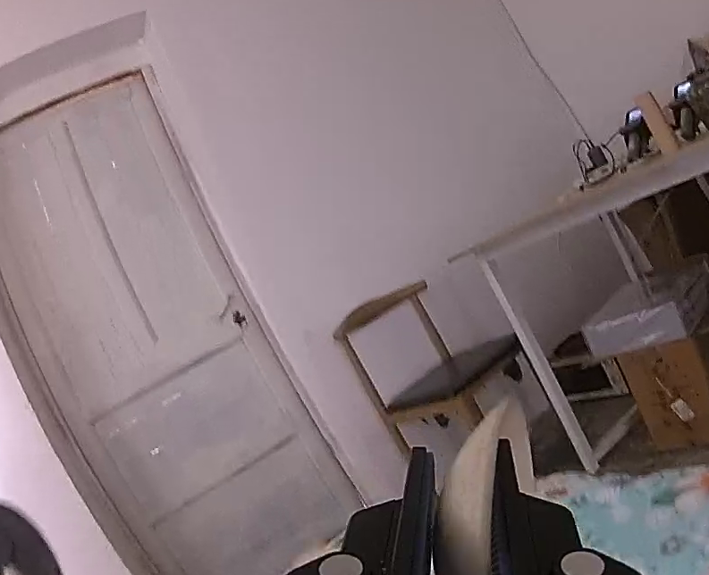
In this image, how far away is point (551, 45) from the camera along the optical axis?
7.604 ft

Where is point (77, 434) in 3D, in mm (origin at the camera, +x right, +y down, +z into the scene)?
(-962, 468, 1659)

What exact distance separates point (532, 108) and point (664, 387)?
159.8 cm

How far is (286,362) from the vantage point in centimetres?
189.1

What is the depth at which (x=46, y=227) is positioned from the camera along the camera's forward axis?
1.756 metres

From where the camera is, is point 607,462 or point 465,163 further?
point 465,163

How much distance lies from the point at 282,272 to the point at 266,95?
2.230 feet

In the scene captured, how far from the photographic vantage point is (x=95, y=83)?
1885mm

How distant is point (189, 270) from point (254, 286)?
0.274m

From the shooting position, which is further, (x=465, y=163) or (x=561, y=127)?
(x=561, y=127)

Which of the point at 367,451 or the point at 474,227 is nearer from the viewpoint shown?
the point at 367,451

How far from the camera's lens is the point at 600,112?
88.23 inches

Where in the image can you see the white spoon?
(470, 526)

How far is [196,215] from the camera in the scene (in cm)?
195.0

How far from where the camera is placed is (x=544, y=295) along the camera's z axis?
83.09 inches

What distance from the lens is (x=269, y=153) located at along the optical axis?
6.285 ft

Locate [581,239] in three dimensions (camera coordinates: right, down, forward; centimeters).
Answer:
(98.3, -22.1, 225.9)

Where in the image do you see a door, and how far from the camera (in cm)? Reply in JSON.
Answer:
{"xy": [130, 312], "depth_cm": 181.6}

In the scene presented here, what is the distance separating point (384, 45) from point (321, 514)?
73.77 inches
